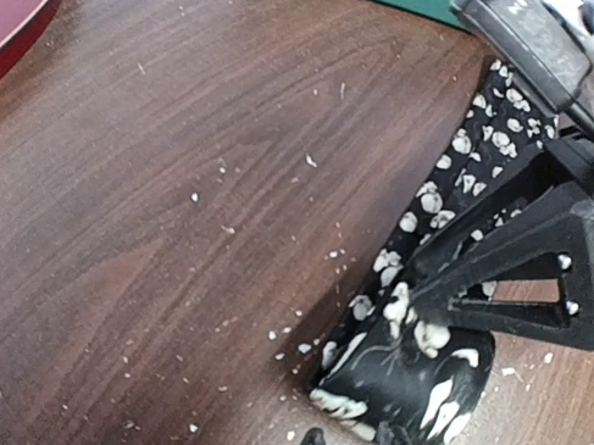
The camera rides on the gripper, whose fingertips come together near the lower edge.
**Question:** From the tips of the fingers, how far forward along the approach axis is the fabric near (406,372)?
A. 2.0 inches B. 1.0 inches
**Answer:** A

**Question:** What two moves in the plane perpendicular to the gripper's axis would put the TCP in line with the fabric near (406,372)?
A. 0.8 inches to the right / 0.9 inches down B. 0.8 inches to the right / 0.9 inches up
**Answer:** A

